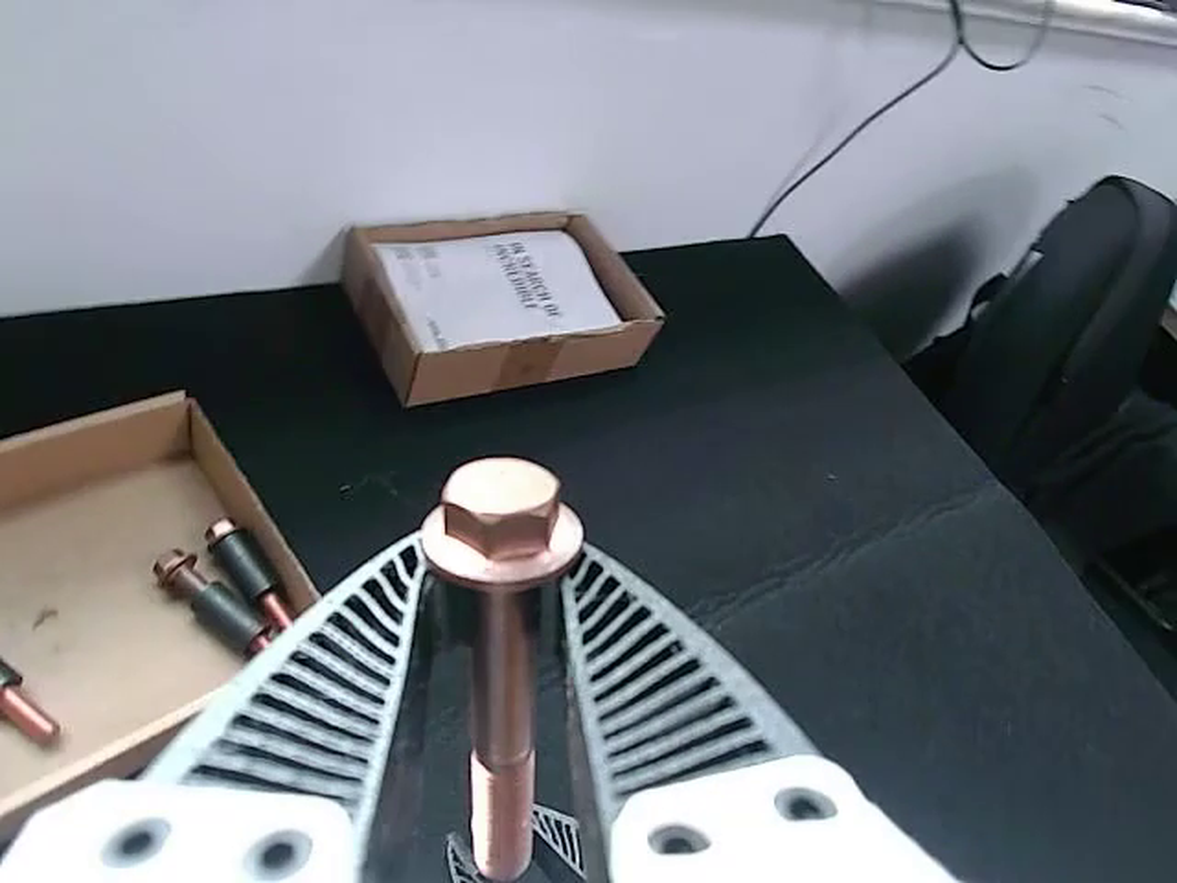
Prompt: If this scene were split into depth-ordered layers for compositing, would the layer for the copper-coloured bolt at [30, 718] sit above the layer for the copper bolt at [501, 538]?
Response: no

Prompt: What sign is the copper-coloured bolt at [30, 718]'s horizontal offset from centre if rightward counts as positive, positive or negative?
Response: negative

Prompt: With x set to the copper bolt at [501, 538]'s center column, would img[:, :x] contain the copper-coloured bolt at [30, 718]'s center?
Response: yes

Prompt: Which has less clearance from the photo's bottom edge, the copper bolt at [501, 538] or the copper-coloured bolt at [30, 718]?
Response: the copper-coloured bolt

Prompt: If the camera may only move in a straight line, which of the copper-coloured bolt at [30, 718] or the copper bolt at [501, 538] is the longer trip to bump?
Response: the copper-coloured bolt

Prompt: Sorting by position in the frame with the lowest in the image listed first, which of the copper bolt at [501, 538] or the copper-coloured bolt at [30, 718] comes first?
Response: the copper-coloured bolt

